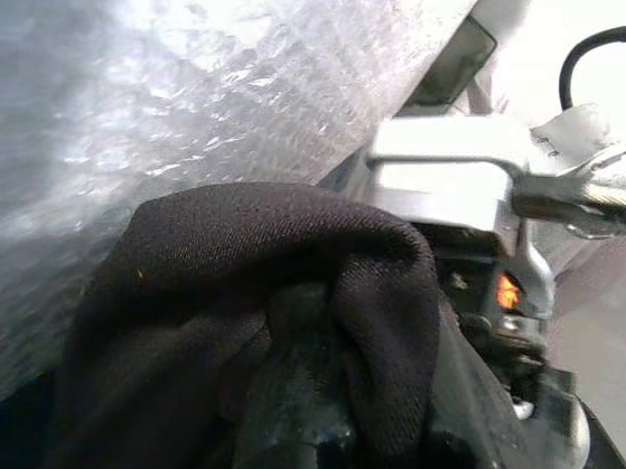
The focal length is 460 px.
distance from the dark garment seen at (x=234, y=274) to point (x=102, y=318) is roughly 3 centimetres
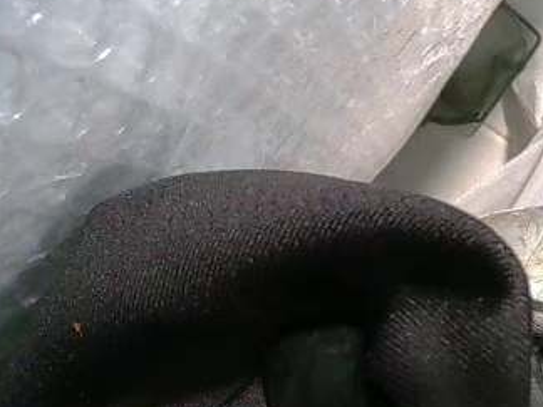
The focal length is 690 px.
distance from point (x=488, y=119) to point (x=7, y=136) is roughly 41 centimetres
